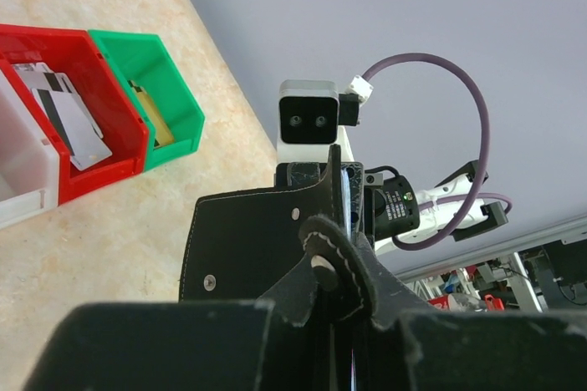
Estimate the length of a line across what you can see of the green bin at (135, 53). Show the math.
Real size: about 18.2 cm
Edge pixels: (130, 34), (179, 156)
Size in pixels = sqrt((179 - 130)^2 + (156 - 34)^2) = 131 px
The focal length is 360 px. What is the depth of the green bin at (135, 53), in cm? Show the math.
Depth = focal length * real size / size in pixels = 360 * 18.2 / 131 = 50.0 cm
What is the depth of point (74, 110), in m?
0.445
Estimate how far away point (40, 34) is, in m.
0.390
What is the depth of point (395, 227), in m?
0.335
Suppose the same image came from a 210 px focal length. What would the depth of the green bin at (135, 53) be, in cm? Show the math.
Depth = focal length * real size / size in pixels = 210 * 18.2 / 131 = 29.2 cm
